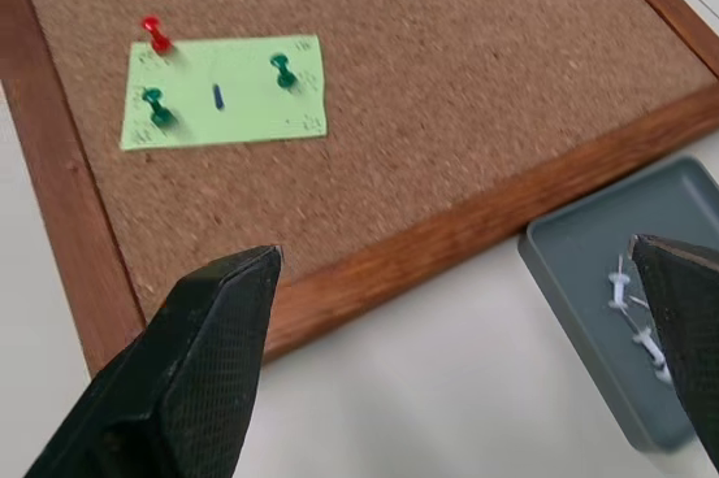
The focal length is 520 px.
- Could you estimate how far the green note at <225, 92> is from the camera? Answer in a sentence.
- The distance between the lens and the green note at <225, 92> is 20.3 centimeters.
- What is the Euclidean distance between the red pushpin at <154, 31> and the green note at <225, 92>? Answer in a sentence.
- The actual distance between the red pushpin at <154, 31> and the green note at <225, 92> is close to 3.5 centimeters.
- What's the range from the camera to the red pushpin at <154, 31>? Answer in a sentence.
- From where the picture was taken, the red pushpin at <154, 31> is about 19.6 centimeters away.
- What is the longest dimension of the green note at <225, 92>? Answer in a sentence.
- The object referred to as the green note at <225, 92> is roughly 7.6 centimeters long.
